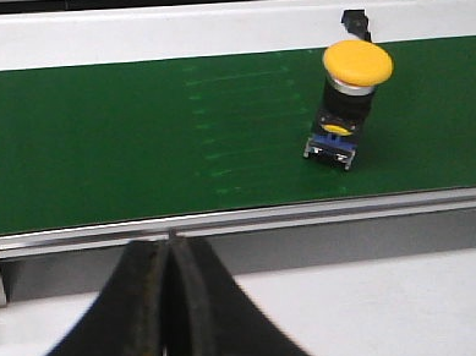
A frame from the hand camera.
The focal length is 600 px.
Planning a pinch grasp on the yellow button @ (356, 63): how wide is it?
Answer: It's about 3.8 cm across.
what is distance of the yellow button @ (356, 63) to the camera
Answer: The camera is 35.0 cm from the yellow button @ (356, 63).
